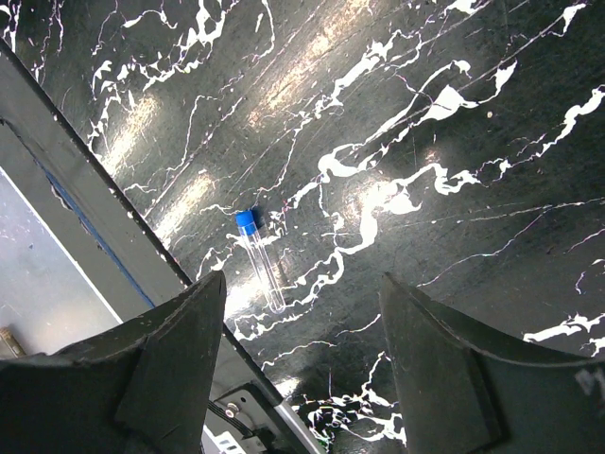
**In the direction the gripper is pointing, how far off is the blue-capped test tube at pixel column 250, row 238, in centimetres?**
10.0

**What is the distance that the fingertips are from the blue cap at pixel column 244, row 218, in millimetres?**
135

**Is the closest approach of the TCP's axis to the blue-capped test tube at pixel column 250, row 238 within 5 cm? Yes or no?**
No

